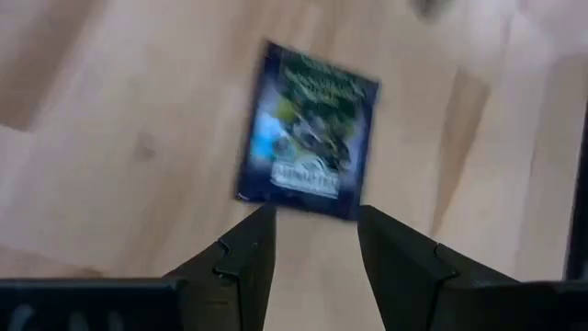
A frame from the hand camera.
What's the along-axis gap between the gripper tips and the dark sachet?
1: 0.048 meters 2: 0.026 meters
1
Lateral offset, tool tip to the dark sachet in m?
left: 0.005 meters
